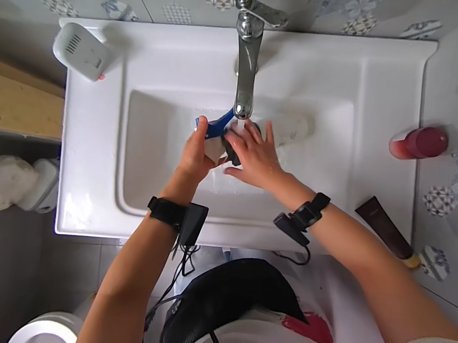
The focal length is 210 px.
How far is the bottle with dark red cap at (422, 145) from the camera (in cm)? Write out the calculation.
Opposite edges: (388, 148), (448, 139)
True size ≈ 12.1 cm
Size in pixels = sqrt((448 - 388)^2 + (148 - 139)^2) = 61 px
Depth = focal length * true size / size in pixels = 210 * 12.1 / 61 = 41.7 cm
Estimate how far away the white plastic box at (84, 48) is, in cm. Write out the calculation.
Opposite edges: (57, 35), (107, 66)
True size ≈ 12.1 cm
Size in pixels = sqrt((107 - 57)^2 + (66 - 35)^2) = 59 px
Depth = focal length * true size / size in pixels = 210 * 12.1 / 59 = 43.1 cm
